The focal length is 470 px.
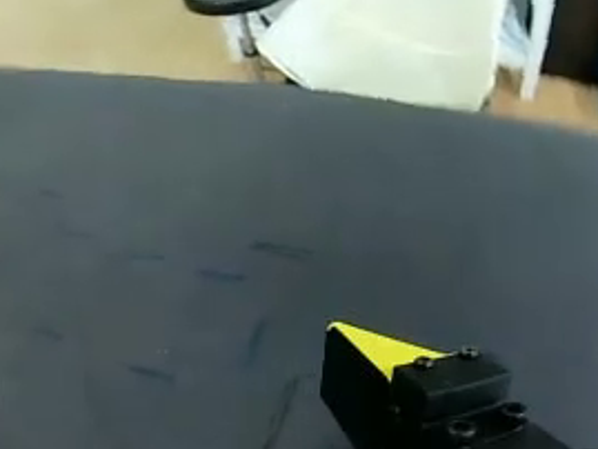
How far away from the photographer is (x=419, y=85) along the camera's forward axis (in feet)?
3.419

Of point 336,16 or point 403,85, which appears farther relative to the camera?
point 336,16

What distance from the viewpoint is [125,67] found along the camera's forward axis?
1829 mm

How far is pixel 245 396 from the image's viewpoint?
0.915 feet

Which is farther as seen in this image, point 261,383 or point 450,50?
point 450,50

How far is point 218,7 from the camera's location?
1.083 meters

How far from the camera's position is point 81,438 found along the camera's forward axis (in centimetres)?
25.7

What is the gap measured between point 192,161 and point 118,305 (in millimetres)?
147

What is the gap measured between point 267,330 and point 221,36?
187.4 centimetres

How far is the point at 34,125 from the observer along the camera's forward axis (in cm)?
44.9

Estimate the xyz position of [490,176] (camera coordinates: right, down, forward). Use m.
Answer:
(0.163, -0.034, 0.372)

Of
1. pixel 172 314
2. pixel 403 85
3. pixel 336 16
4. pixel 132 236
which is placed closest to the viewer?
pixel 172 314

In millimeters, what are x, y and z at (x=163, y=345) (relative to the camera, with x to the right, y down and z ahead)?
(-87, 83, 300)

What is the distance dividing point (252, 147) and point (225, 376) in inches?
8.05

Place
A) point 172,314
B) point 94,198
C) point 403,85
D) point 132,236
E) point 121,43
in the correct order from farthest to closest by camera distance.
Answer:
1. point 121,43
2. point 403,85
3. point 94,198
4. point 132,236
5. point 172,314

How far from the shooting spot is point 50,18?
223.7 centimetres

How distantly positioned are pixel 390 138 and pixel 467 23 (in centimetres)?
82.2

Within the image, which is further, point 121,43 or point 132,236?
point 121,43

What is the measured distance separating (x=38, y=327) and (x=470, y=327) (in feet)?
1.002

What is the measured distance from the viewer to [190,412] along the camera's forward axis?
10.71 inches

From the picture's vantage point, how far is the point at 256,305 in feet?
1.042

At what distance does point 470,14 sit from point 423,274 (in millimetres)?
944

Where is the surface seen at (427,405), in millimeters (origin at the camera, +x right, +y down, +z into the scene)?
(23, 31, 75)
